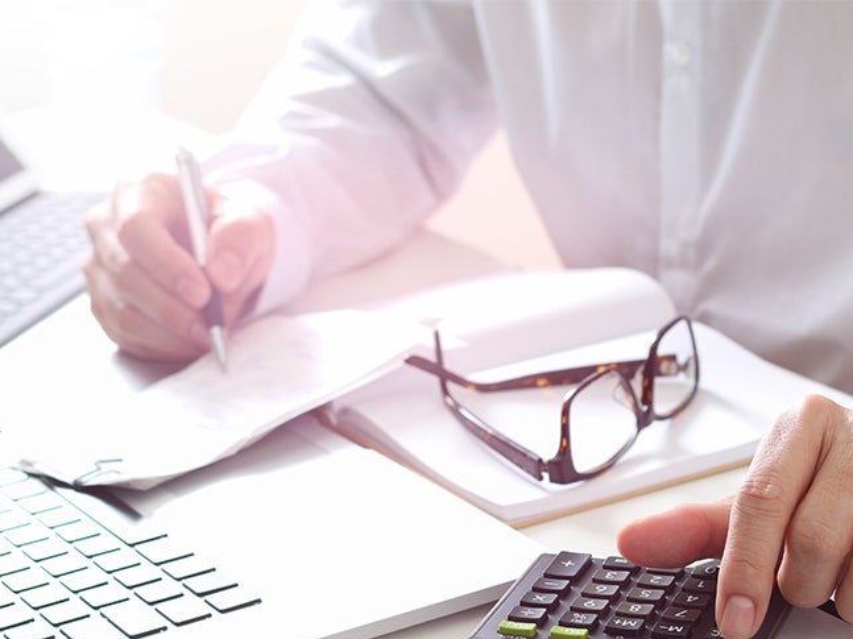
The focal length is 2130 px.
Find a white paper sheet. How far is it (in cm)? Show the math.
Pixel: (222, 401)
Opposite edges: (36, 472), (419, 326)
Apparent size = √((419 − 36)² + (472 − 326)²) = 410 px
Physical size ≈ 17.0 cm
Depth = focal length × physical size ÷ apparent size = 2130 × 17.0 ÷ 410 = 88.3 cm
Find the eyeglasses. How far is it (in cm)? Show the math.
Pixel: (587, 405)
Opposite edges: (463, 423), (698, 384)
Apparent size = √((698 − 463)² + (423 − 384)²) = 238 px
Physical size ≈ 9.7 cm
Depth = focal length × physical size ÷ apparent size = 2130 × 9.7 ÷ 238 = 86.8 cm
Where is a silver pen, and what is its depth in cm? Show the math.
Pixel: (201, 245)
Opposite edges: (182, 148), (224, 366)
Apparent size = √((224 − 182)² + (366 − 148)²) = 222 px
Physical size ≈ 10.1 cm
Depth = focal length × physical size ÷ apparent size = 2130 × 10.1 ÷ 222 = 96.9 cm
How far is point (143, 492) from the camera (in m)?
0.815
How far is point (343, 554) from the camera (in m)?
0.755
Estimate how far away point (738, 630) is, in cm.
65.7
